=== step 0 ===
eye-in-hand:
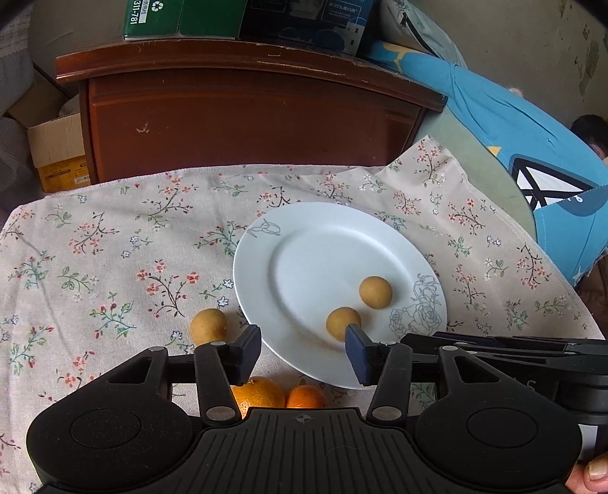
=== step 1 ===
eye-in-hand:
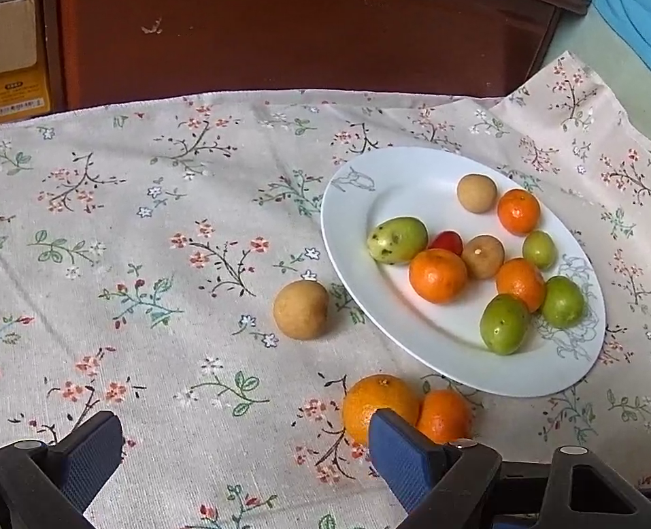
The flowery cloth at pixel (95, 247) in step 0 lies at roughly 213 millimeters from the camera.
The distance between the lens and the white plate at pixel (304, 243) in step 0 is 276 millimeters.
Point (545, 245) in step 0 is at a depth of 243 millimeters.
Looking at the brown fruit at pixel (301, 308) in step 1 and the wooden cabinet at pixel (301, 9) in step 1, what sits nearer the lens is the brown fruit.
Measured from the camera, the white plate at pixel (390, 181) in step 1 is 347 millimeters away.
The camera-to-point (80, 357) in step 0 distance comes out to 148 millimeters.
